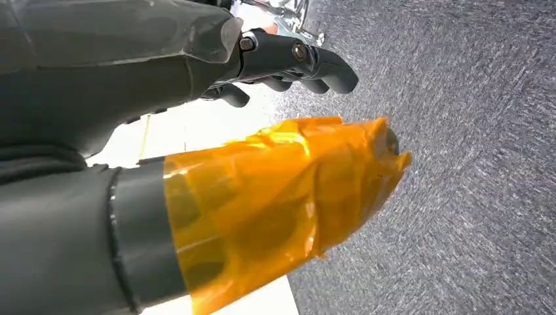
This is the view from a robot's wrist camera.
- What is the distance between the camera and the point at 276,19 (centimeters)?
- About 125.8 cm from the camera.
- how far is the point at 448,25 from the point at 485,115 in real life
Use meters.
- Straight line: 0.241 m.
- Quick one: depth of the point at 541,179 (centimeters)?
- That's 45.9 cm.
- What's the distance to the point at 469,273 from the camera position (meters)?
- I'd say 0.558 m.
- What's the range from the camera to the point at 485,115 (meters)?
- About 0.552 m from the camera.
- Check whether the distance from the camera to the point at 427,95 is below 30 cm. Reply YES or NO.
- NO.
